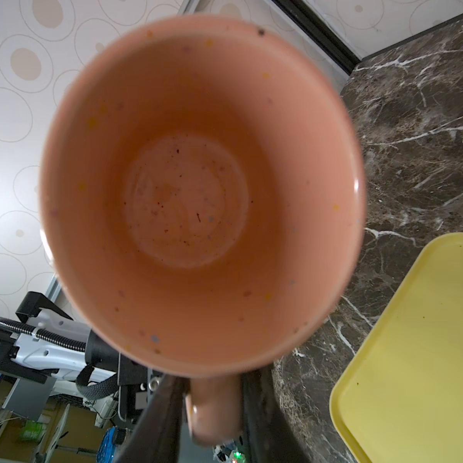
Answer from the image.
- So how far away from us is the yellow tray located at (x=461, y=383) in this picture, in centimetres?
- About 25.5 cm.
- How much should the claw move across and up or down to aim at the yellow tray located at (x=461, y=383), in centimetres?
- 24.8 cm right, 15.5 cm down.
